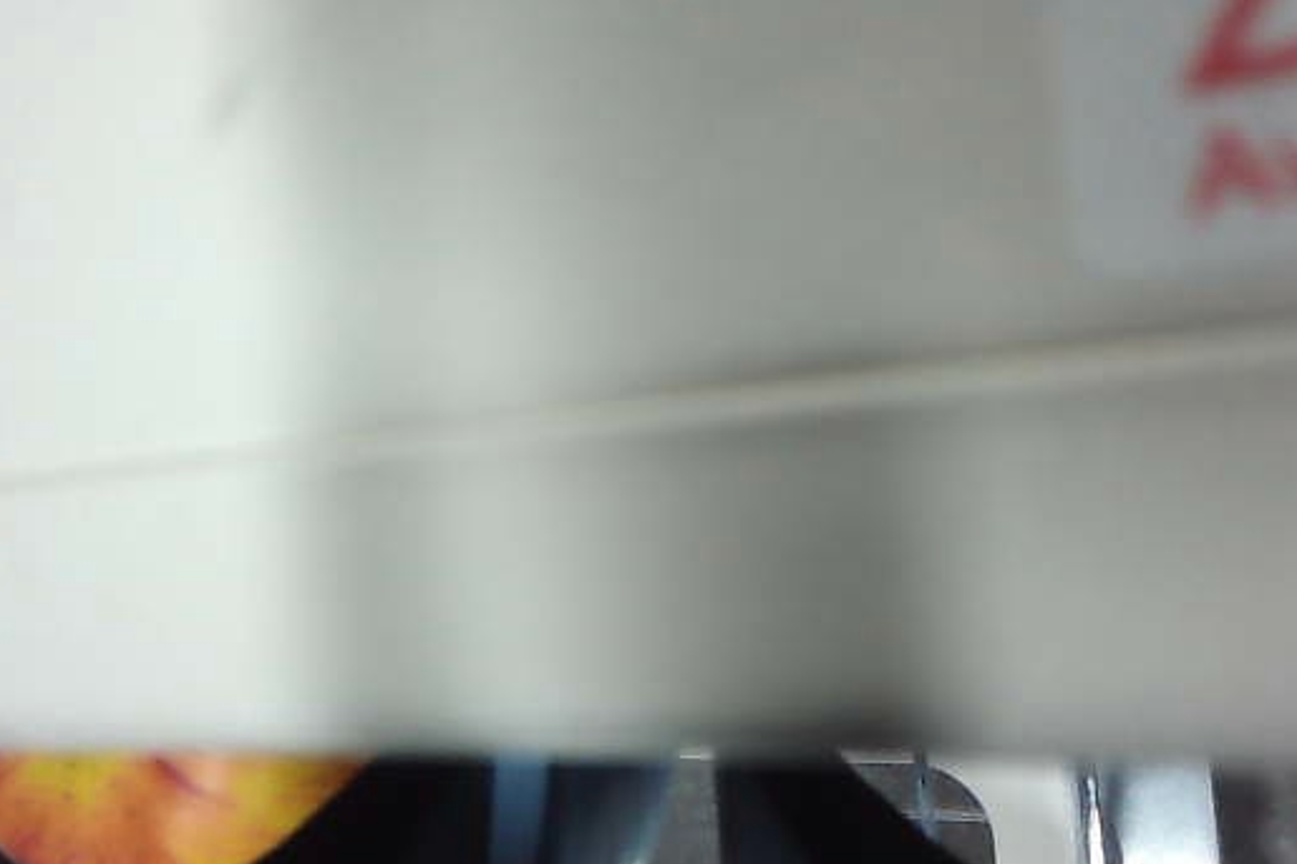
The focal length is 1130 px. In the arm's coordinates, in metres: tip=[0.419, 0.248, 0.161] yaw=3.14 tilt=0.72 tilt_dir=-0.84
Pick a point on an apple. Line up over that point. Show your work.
Apple: pixel (154, 822)
Spot straight below the gripper: (608, 710)
Offset right in the picture: about -0.039 m
Offset up in the picture: about -0.012 m
Picture right, in the arm's axes = (cos(yaw), sin(yaw)) = (cos(3.14), sin(3.14)) = (-1.000, 0.002)
Picture up, in the arm's axes = (-sin(yaw), cos(yaw)) = (-0.002, -1.000)
Move = offset right * picture right + offset up * picture up = -0.039 * (-1.000, 0.002) + (-0.012) * (-0.002, -1.000) = (0.039, 0.012) m
Target = tip + move = (0.419, 0.248) + (0.039, 0.012) = (0.458, 0.260) m
Distance to move = sqrt(0.039^2 + 0.012^2) = 0.041 m
Lined up already (within 0.02 m)? 0.041 >= 0.02, so no
